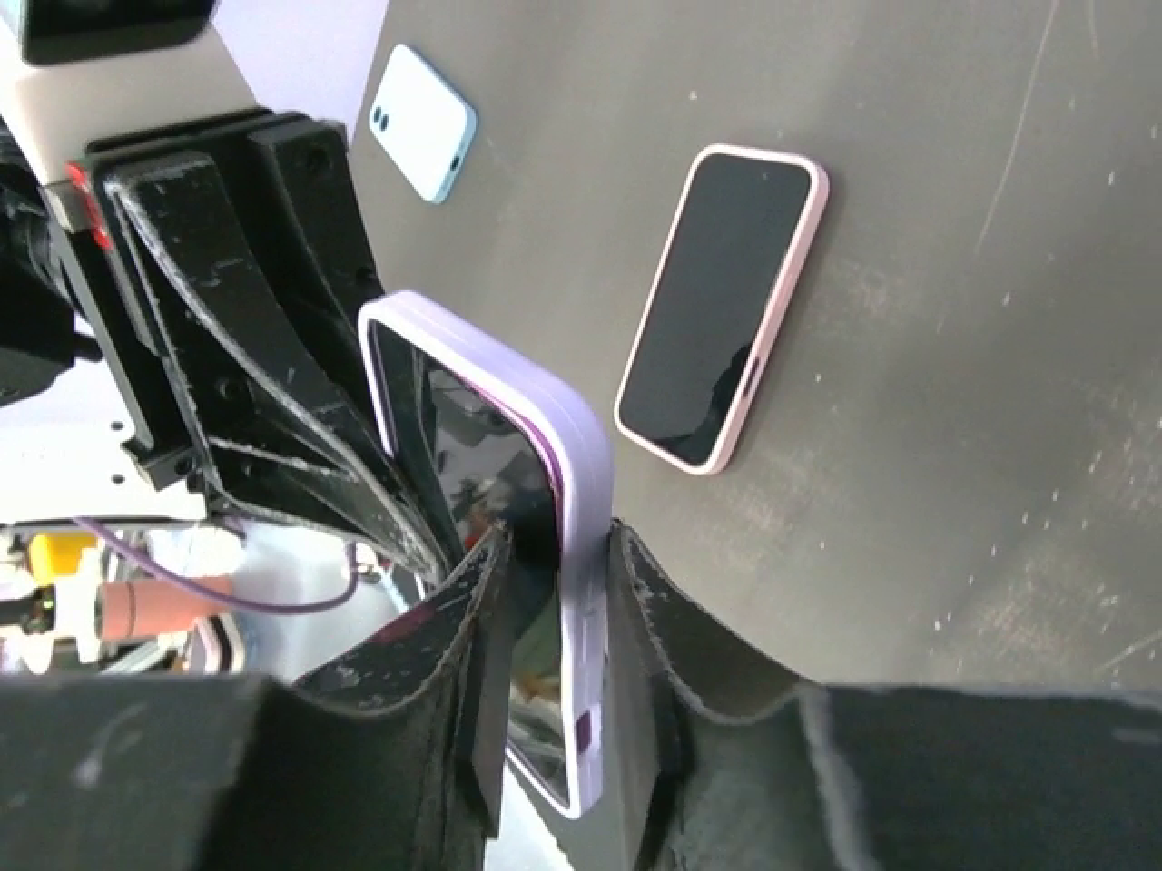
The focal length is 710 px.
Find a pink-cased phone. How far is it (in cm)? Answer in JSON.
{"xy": [721, 309], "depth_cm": 33.7}
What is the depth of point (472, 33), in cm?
52.4
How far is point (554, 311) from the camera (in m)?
0.444
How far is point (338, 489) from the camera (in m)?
0.204
